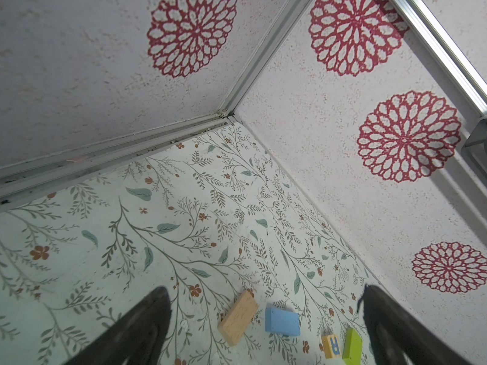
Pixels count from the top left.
between the flat tan wood block seen at x=238, y=321 and the lime-green wood block seen at x=352, y=347, the one farther from the fingertips is the lime-green wood block.
Given the flat blue wood block seen at x=282, y=321 and the lettered natural-wood cube seen at x=332, y=346, the object closer to the gripper's fingertips is the flat blue wood block.
